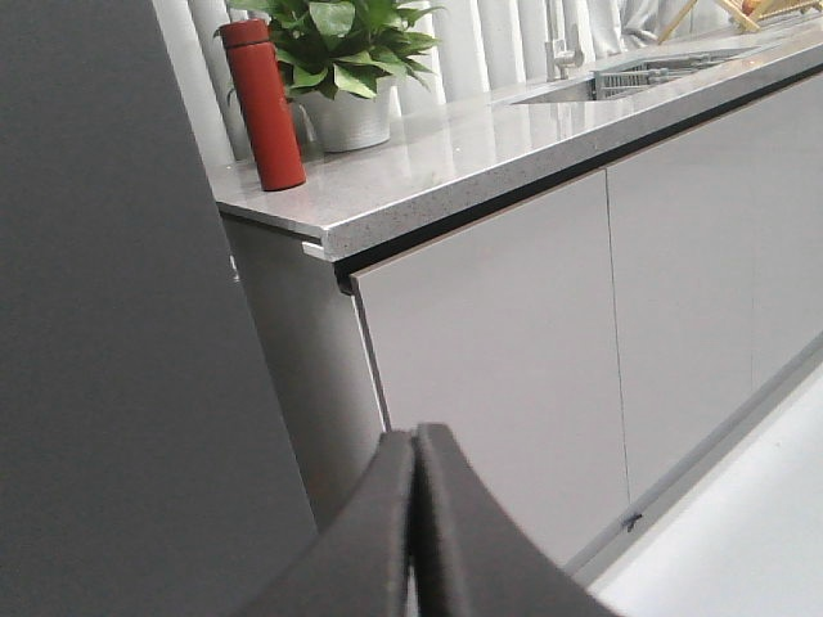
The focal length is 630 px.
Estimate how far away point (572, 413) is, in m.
1.114
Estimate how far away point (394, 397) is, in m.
0.838
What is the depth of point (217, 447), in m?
0.601
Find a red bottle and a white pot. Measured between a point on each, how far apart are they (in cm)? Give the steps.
Red bottle: pixel (250, 50), depth ≈ 90.1 cm
White pot: pixel (367, 115), depth ≈ 116.1 cm
Gap across the image ≈ 14.6 cm
Depth gap = 116.1 − 90.1 = 26.0 cm
Total distance = √(gap across the image² + depth gap²) = √(14.6² + 26.0²) = 29.8 cm
